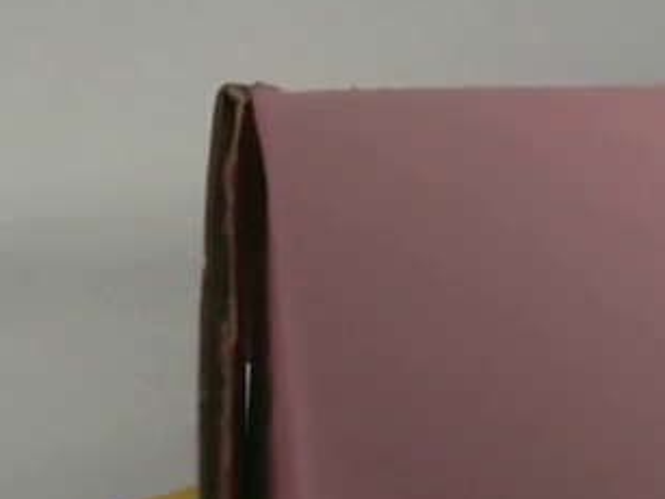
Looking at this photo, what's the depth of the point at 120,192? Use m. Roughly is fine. 0.33 m
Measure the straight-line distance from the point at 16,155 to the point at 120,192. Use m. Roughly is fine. 0.05 m
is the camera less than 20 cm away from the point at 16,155 Nope
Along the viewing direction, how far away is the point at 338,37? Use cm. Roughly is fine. 39 cm
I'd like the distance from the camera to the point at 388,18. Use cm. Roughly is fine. 41 cm
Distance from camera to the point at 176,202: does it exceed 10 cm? Yep
